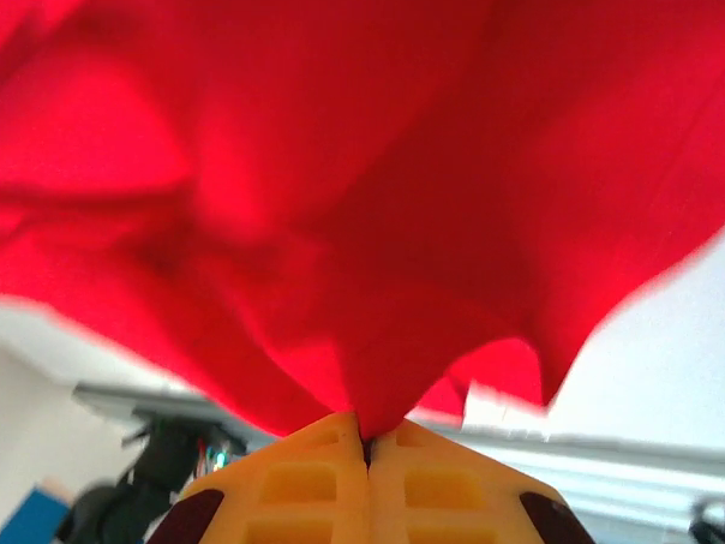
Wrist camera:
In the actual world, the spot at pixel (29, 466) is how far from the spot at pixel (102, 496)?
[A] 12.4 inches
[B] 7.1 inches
[A] 12.4 inches
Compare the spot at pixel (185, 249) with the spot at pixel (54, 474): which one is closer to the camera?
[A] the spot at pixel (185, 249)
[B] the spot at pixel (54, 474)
[A] the spot at pixel (185, 249)
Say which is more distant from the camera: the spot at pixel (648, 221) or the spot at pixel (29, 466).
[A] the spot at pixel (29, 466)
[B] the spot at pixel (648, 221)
[A] the spot at pixel (29, 466)
